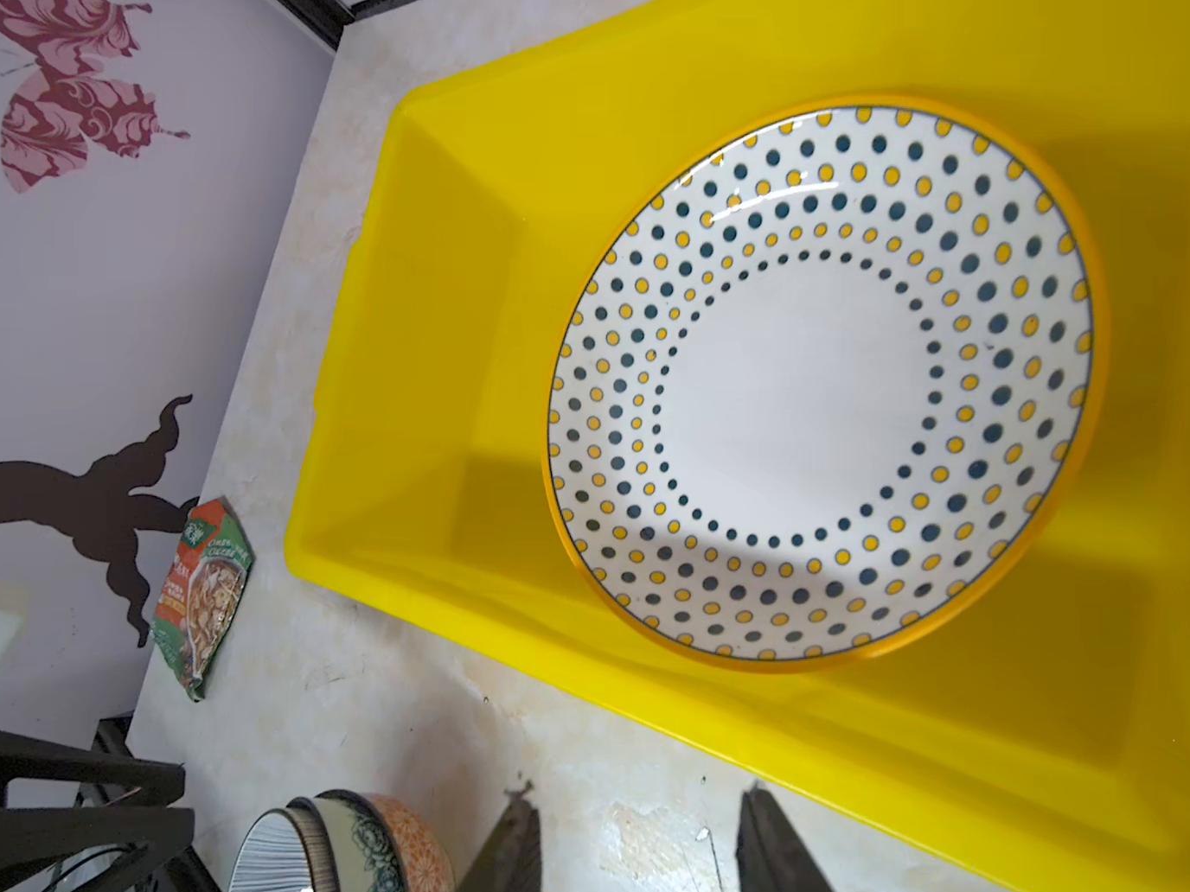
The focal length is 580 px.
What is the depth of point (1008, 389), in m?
0.191
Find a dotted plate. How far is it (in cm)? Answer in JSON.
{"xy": [829, 364], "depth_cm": 23.3}
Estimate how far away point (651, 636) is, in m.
0.213
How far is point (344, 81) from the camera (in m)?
0.569
